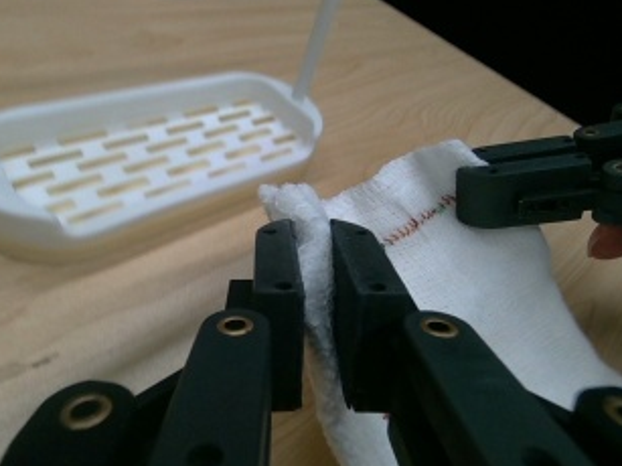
depth of the spot at (181, 154): 7.8 in
depth of the spot at (165, 45): 11.4 in
depth of the spot at (199, 55): 11.5 in
depth of the spot at (256, 167): 8.2 in
depth of the spot at (7, 215): 5.3 in
